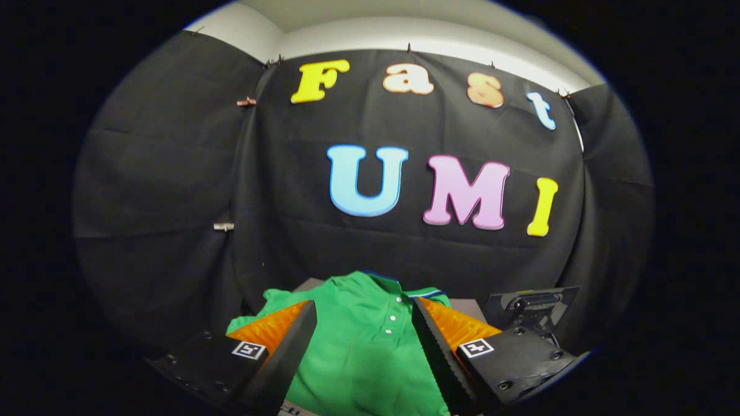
[request] In this picture, how far from the camera is pixel (502, 153) in m?
[reply] 0.759
[request] Which has more distance from the camera: pixel (266, 273) or pixel (421, 142)?
[reply] pixel (266, 273)
[request] Say the depth of pixel (463, 155). Measure in m.
[reply] 0.786
[request] How far into the scene is pixel (326, 233), counting from the camera in m?
[reply] 0.874
[request] does pixel (309, 201) exceed 0.5 m in distance from the camera
True or false?
[reply] True.
[request] If I'm looking through this camera, how far away is pixel (306, 254) in m?
[reply] 0.891
[request] I'd like to know the distance between pixel (421, 142) and pixel (502, 153). Measure in m.
[reply] 0.397
